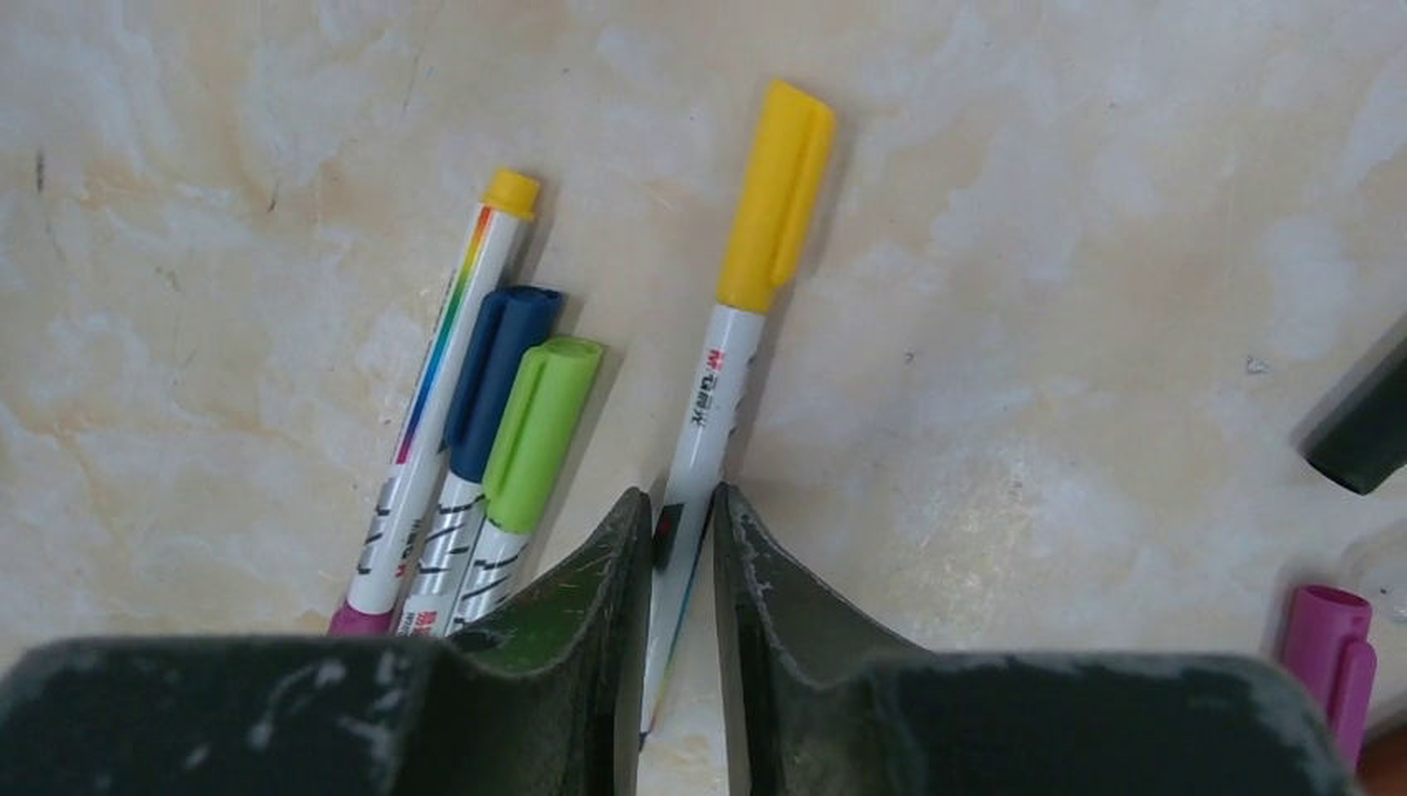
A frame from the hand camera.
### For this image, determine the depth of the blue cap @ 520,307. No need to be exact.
Around 0.14 metres

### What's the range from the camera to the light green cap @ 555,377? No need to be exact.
Around 0.14 metres

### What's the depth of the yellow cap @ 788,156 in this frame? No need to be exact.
Around 0.13 metres

